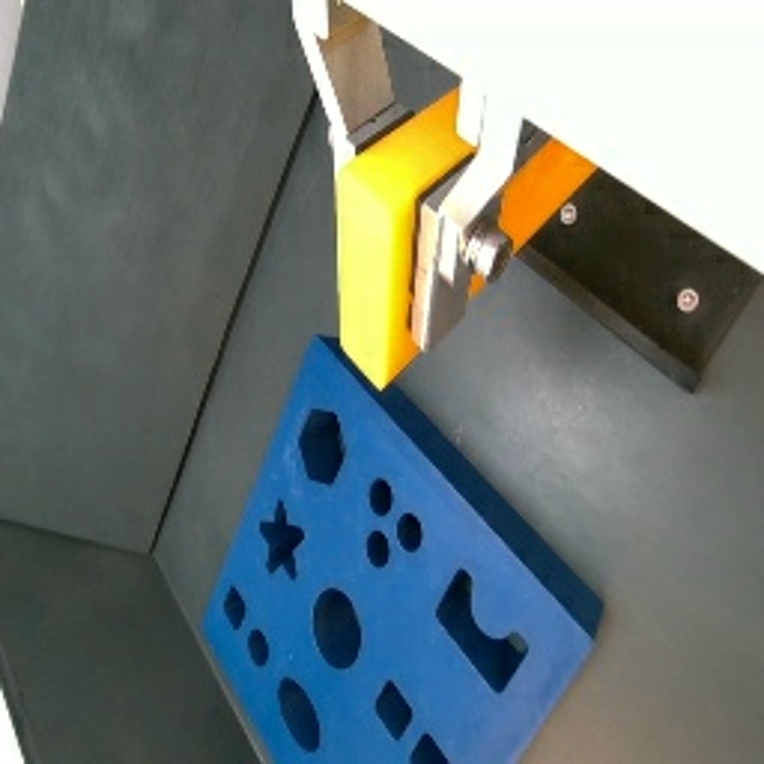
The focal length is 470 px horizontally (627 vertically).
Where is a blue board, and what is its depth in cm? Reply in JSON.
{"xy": [374, 598], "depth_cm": 31.4}
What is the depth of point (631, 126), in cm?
6.5
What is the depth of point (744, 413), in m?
0.248
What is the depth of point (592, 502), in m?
0.288
